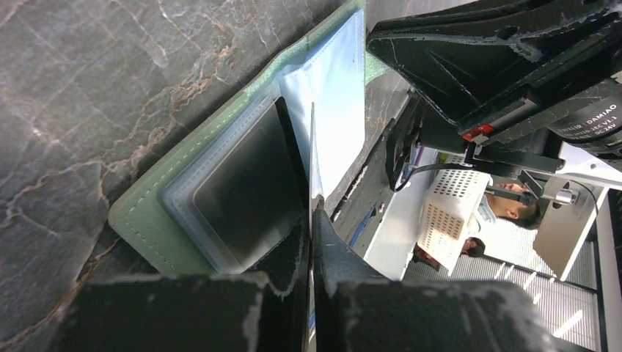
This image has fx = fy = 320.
Relative to the camera, the spot at pixel x=472, y=247 sits at a depth of 350.4 cm.
Between the spot at pixel x=290, y=252 and the spot at pixel x=578, y=323, the object deeper in the scene is the spot at pixel x=578, y=323.
Between the spot at pixel x=187, y=262 and the spot at pixel x=348, y=160, the one closer to the camera is the spot at pixel x=187, y=262.
The spot at pixel x=188, y=138 sits 9.6 cm from the camera.
The real-world distance between the spot at pixel x=290, y=252 and the spot at pixel x=187, y=262 is approximately 3.7 cm.
The camera sees the spot at pixel x=529, y=259 at a depth of 380.7 cm.
